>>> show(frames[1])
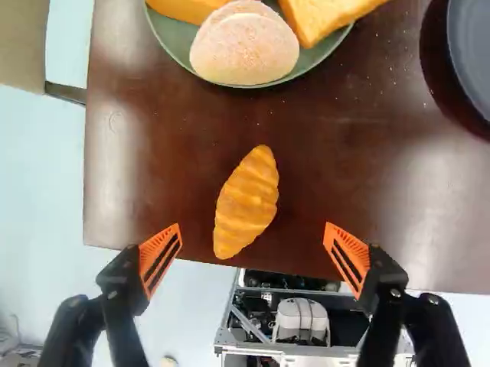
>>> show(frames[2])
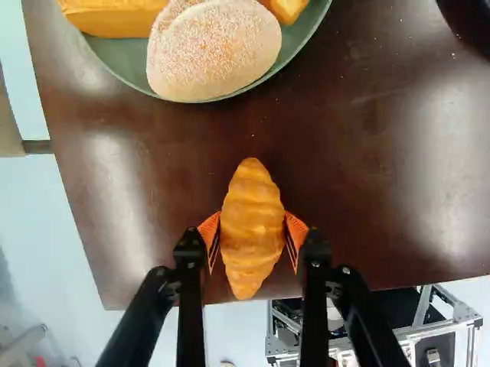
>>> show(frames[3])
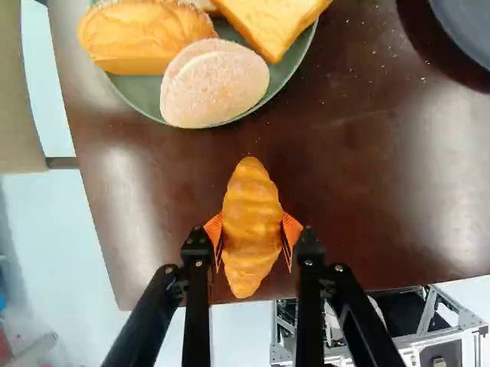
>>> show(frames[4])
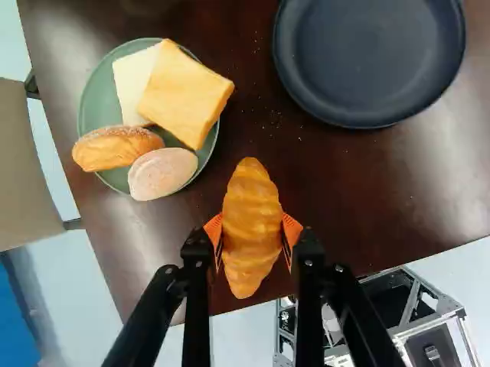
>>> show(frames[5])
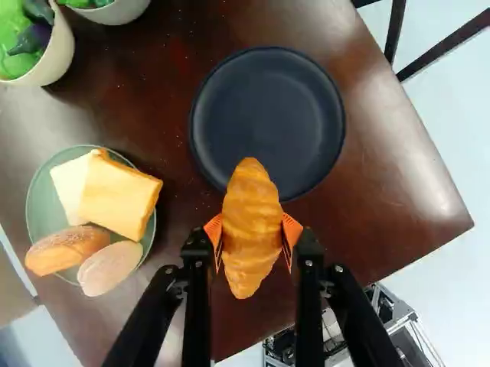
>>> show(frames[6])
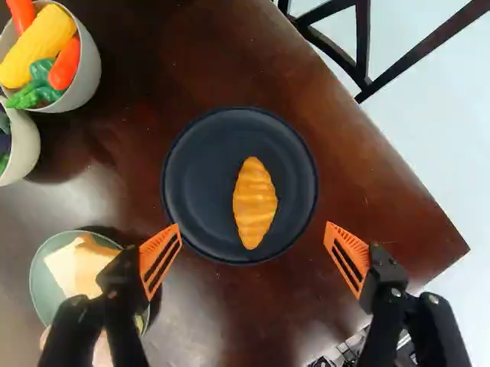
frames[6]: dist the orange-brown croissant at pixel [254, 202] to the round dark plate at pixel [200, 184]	108 mm
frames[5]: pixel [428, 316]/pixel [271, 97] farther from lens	pixel [428, 316]
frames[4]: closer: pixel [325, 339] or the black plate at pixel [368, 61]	the black plate at pixel [368, 61]
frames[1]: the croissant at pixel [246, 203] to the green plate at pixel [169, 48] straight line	206 mm
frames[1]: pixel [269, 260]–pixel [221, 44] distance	248 mm
